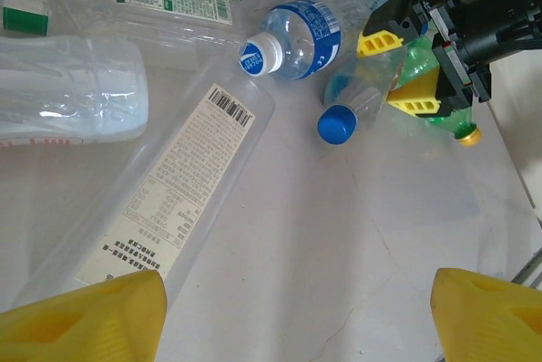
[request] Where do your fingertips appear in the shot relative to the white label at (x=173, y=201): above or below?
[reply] The fingertips appear below the white label at (x=173, y=201) in the shot.
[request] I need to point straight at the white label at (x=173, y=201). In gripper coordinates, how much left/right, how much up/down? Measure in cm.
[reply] Move 6.0 cm left and 2.3 cm down.
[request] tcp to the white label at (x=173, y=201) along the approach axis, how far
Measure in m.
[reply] Roughly 0.077 m.
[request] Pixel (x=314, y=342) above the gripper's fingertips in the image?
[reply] No.
